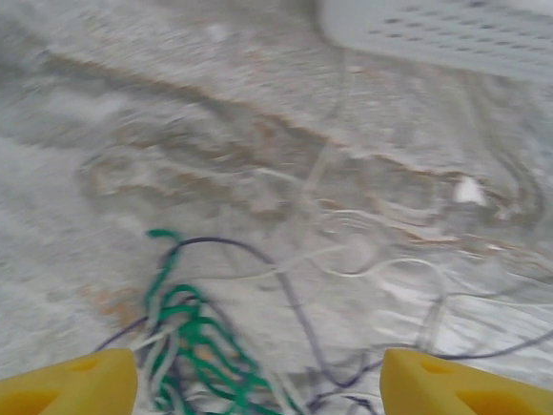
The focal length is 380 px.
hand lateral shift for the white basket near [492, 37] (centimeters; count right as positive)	+11.5
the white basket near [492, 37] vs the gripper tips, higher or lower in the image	higher
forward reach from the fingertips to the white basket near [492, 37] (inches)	5.4
